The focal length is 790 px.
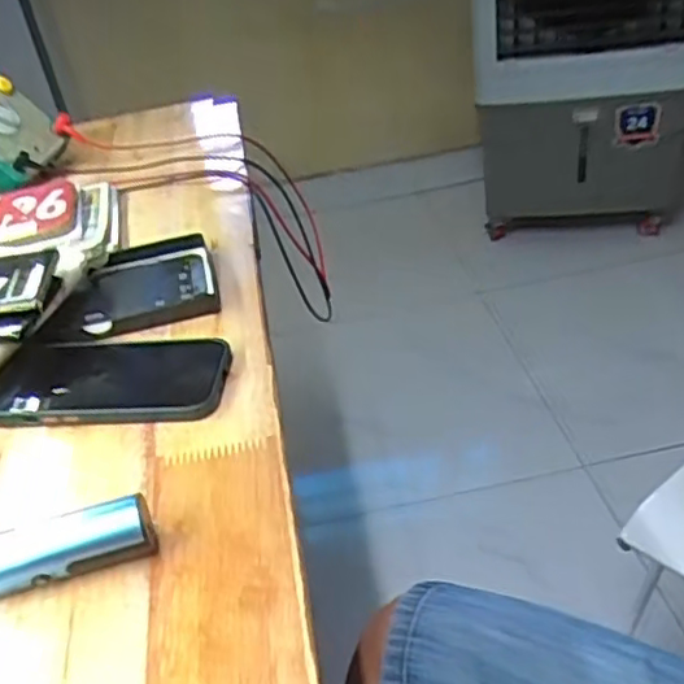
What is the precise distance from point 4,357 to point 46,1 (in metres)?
2.182

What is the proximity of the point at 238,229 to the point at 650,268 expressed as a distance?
1.290 metres

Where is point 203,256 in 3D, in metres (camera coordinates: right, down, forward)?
(-0.112, -0.068, 0.635)

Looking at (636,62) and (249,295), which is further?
(636,62)

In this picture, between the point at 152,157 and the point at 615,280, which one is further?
the point at 615,280

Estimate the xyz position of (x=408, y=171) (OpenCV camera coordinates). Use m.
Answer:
(0.179, -0.462, 2.205)

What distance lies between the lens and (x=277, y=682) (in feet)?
1.048

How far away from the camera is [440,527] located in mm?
1278

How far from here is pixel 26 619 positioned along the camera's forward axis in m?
0.362

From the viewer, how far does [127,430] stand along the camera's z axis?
0.473 m

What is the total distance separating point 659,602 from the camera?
97.4 cm

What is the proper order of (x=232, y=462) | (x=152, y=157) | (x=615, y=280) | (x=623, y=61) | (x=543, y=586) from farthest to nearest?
(x=615, y=280) > (x=623, y=61) > (x=543, y=586) > (x=152, y=157) > (x=232, y=462)

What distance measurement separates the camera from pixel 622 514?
1.315 meters

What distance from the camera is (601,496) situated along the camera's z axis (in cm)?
132.5

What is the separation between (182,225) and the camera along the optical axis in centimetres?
70.8

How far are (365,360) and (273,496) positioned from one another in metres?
1.413

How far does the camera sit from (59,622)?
36.0 cm

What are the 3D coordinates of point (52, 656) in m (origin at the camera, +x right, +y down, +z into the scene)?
(-0.132, 0.143, 0.347)

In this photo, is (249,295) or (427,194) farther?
(427,194)

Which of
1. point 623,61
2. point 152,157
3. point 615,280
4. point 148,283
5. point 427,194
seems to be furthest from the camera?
point 427,194

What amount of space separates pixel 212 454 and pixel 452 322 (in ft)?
4.589

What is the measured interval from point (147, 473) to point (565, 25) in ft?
4.471

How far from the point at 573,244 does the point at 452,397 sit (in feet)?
1.428
